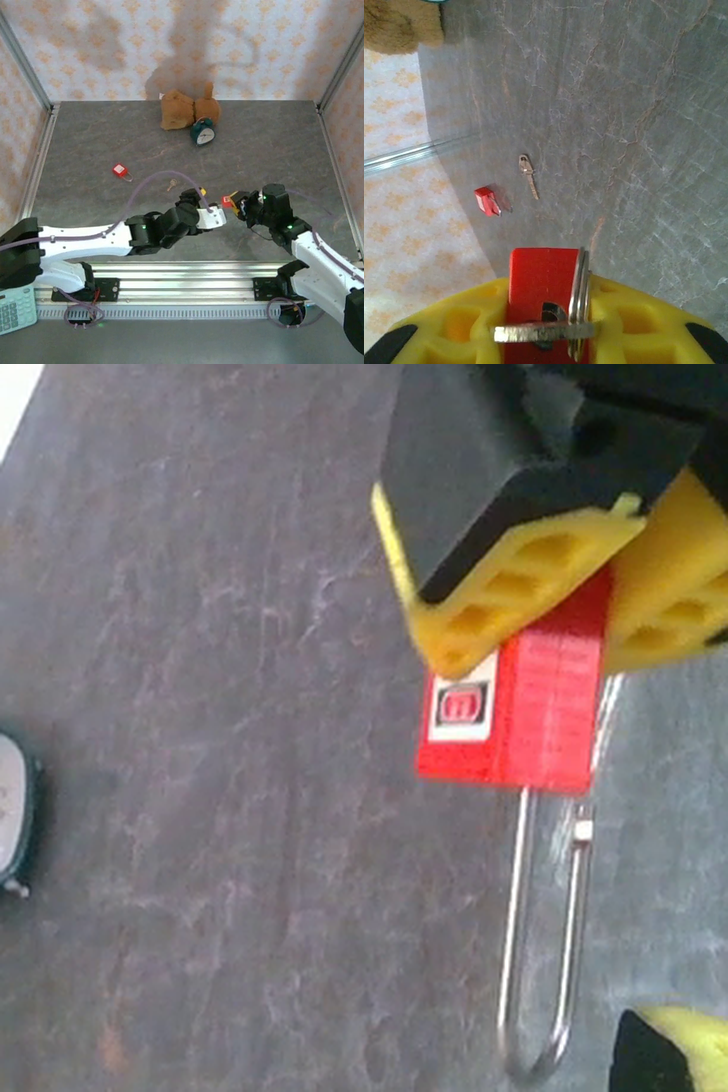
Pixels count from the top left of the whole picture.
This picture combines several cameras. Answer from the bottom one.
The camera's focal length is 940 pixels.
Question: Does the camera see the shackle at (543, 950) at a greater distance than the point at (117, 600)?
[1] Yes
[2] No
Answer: [2]

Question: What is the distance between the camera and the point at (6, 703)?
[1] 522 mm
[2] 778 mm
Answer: [1]

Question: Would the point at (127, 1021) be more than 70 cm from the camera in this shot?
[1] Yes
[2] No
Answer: [2]

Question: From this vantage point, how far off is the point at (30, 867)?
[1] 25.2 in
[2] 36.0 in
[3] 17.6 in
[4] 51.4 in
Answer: [3]

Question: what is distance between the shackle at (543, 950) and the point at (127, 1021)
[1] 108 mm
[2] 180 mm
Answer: [2]

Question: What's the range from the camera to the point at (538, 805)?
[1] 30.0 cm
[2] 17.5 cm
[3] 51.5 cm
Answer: [1]

